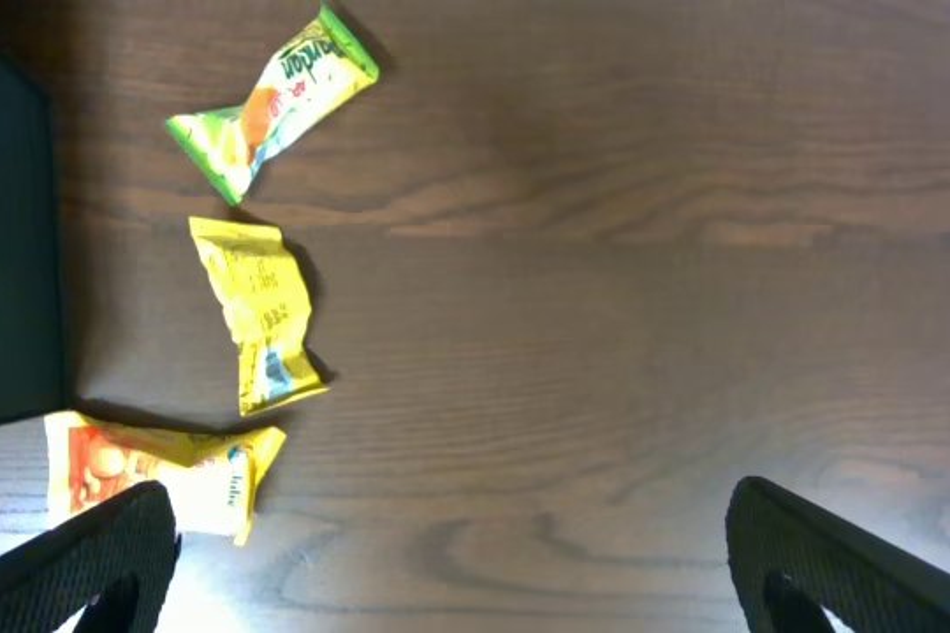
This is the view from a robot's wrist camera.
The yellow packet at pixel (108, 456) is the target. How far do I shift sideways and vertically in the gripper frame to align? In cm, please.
16.8 cm left and 11.2 cm down
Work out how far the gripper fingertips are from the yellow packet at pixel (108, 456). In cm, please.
25.5 cm
